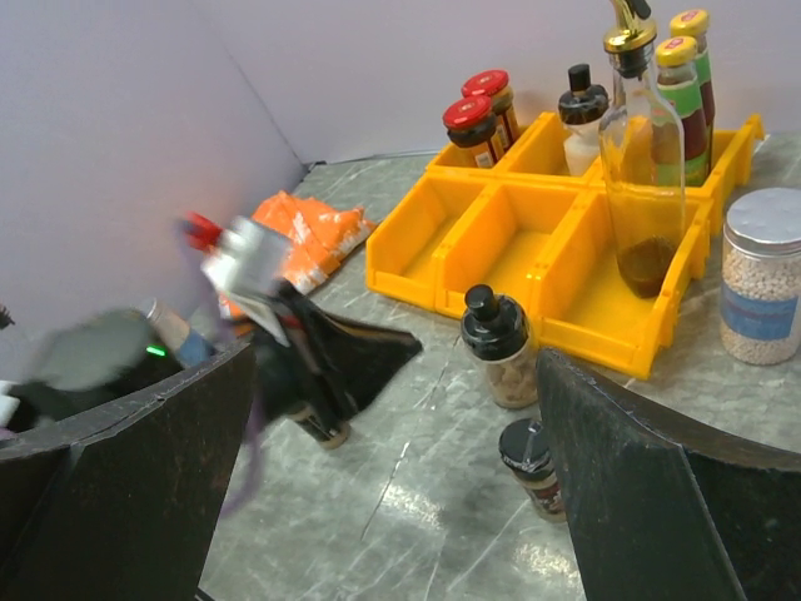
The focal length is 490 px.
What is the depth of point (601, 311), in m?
0.52
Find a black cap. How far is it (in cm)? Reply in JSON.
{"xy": [580, 71], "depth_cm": 56.8}
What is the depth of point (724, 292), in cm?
39.6
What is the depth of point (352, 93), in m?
0.86
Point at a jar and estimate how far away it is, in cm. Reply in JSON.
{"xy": [760, 324], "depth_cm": 38.2}
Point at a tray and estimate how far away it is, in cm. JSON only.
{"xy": [518, 226], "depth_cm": 64.4}
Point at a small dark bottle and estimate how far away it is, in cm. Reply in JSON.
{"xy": [496, 337], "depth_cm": 41.6}
